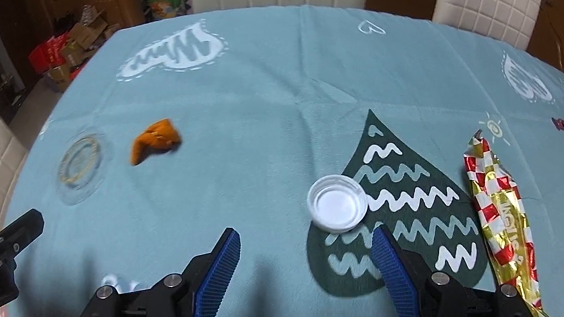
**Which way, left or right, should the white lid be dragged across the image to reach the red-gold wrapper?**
right

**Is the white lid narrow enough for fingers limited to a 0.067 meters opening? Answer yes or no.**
yes

